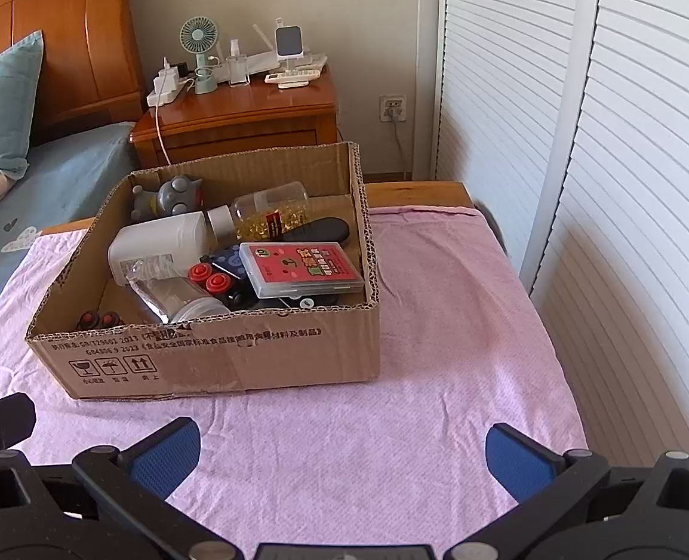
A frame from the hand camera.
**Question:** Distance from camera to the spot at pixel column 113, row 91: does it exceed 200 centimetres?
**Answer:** No.

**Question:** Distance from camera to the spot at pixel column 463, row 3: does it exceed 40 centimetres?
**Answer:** Yes.

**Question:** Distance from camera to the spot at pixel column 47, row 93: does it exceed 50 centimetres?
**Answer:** Yes.

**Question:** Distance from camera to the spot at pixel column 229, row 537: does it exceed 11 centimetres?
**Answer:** Yes.

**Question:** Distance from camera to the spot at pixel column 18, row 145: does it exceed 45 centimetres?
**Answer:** Yes.

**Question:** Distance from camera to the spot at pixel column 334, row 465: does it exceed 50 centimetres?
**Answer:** No.

